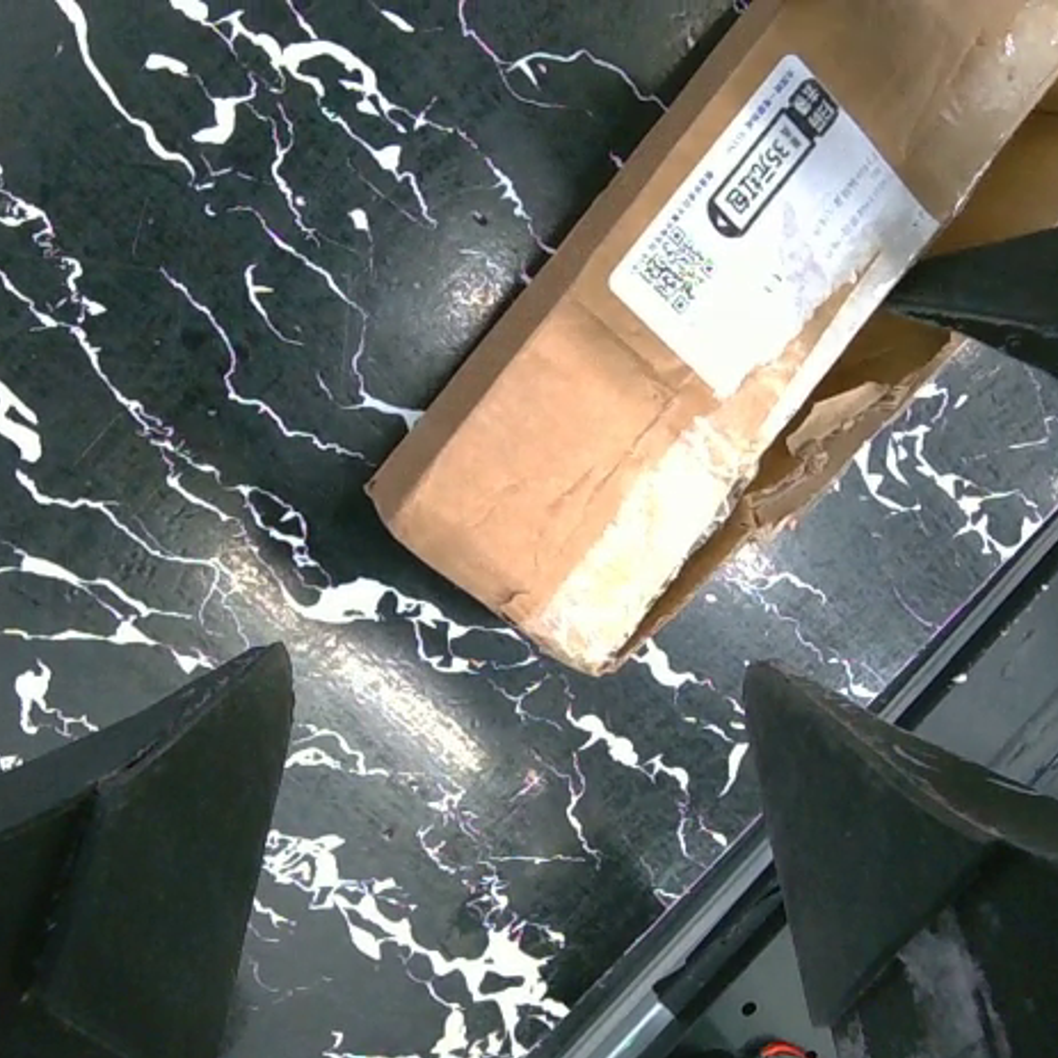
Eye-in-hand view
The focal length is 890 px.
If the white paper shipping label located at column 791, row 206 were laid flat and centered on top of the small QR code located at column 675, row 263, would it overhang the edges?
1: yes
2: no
1

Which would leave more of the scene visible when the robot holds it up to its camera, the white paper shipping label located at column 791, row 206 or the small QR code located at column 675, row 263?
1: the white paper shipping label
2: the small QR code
2

